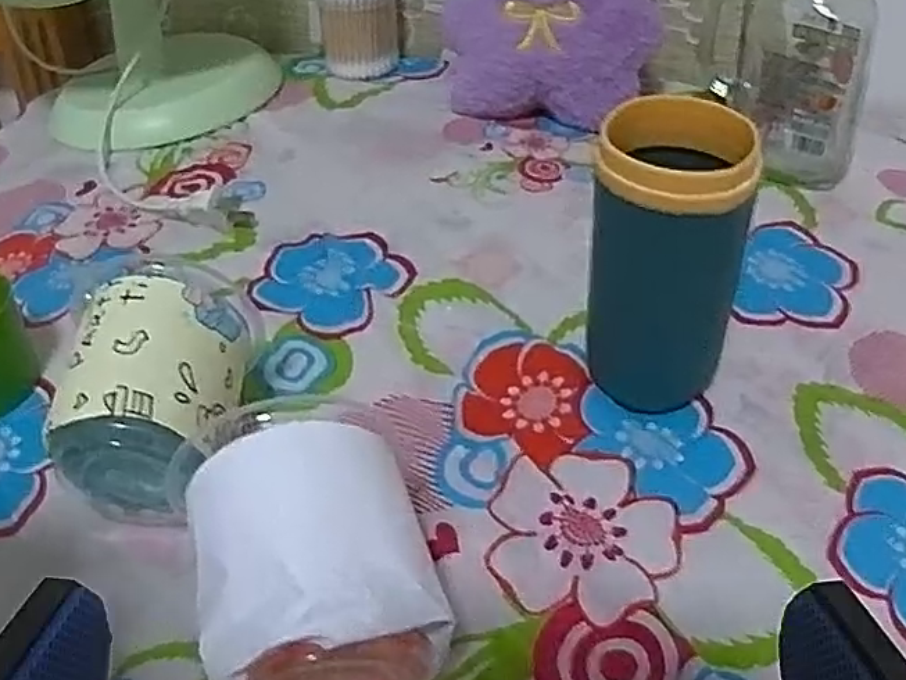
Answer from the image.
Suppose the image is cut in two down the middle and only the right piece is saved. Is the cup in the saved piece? yes
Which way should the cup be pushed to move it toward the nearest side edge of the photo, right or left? right
